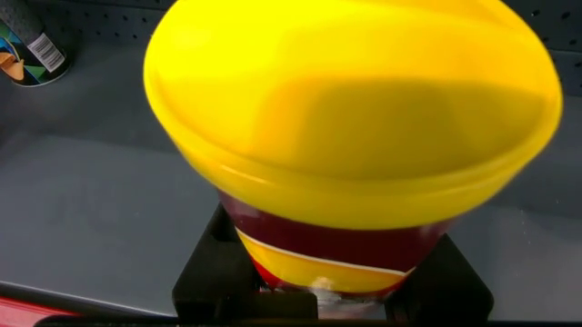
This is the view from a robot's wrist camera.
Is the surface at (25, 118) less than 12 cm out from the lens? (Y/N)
N.
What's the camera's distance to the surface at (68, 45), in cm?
36.3 cm.
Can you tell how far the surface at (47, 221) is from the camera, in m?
0.239 m.
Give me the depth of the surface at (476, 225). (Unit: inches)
9.6 in.
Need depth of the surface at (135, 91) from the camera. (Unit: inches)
12.8 in.
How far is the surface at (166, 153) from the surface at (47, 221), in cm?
10.5 cm.
